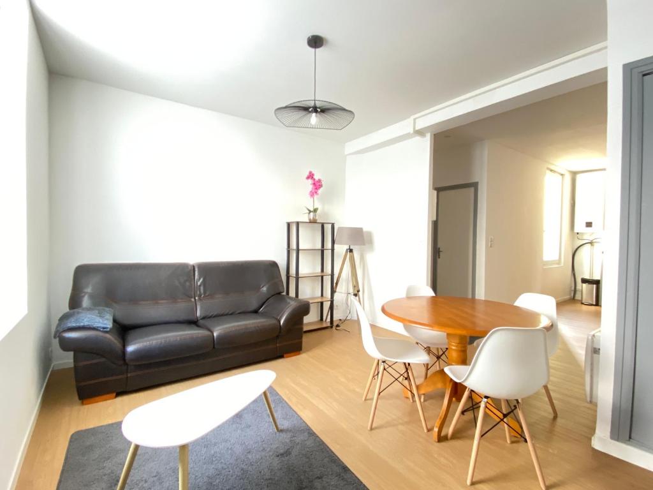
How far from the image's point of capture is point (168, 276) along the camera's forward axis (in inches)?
125

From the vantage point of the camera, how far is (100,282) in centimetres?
282

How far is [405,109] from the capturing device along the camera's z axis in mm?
3527

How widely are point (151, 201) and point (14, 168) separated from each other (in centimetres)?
140

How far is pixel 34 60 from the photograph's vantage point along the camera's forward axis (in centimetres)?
219

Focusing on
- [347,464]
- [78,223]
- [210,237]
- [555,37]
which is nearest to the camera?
[347,464]

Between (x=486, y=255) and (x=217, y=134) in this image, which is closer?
(x=217, y=134)

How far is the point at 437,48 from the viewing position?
241 cm

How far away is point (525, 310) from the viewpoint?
2.25 m

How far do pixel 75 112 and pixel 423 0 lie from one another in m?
3.12

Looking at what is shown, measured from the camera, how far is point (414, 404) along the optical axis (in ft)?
7.70

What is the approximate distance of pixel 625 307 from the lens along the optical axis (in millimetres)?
1770

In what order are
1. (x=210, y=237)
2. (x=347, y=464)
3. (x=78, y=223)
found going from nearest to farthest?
(x=347, y=464) → (x=78, y=223) → (x=210, y=237)

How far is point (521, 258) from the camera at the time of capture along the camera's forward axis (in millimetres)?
5129

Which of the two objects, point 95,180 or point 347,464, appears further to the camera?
point 95,180

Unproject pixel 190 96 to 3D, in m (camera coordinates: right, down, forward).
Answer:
(-1.42, -1.56, 3.28)

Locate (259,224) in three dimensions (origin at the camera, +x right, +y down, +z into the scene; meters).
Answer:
(-0.87, -0.26, 4.07)

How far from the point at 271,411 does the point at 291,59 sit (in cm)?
264

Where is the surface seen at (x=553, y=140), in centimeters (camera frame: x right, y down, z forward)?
(329, -151, 453)

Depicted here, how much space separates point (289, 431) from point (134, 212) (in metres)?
2.62

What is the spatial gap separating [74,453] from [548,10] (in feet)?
12.8

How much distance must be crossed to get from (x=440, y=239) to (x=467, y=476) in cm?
394

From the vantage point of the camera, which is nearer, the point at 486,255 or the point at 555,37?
the point at 555,37
